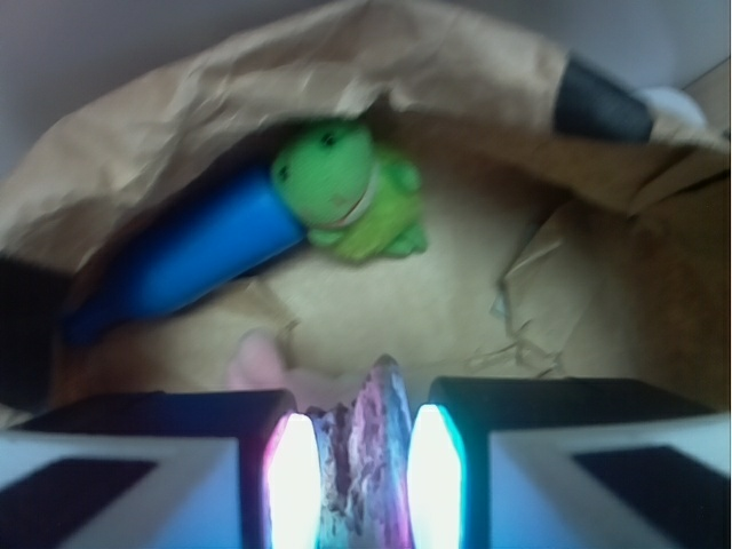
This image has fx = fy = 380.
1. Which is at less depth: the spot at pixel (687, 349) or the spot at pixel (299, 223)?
the spot at pixel (299, 223)
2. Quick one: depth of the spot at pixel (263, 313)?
about 173mm
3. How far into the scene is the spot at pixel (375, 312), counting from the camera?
about 176mm
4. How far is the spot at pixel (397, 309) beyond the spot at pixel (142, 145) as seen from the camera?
about 95mm
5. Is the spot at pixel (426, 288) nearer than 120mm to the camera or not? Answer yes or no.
no
